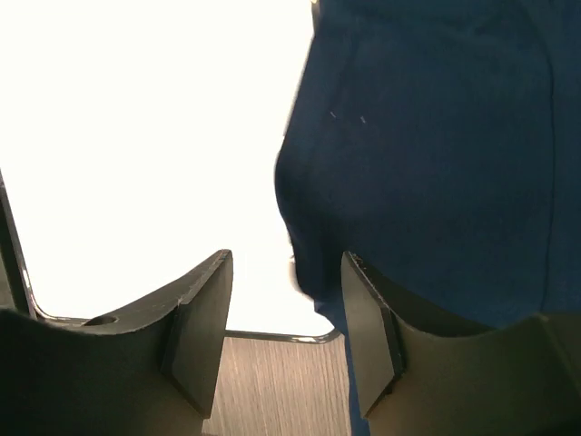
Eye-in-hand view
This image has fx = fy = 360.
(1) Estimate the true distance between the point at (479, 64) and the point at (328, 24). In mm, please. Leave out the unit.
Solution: 82
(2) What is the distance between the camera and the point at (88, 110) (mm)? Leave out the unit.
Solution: 263
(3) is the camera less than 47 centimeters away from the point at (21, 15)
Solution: yes
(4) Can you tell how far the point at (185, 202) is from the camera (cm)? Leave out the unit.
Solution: 25.2
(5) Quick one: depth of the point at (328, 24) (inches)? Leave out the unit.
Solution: 7.6
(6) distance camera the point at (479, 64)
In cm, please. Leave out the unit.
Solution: 17.7
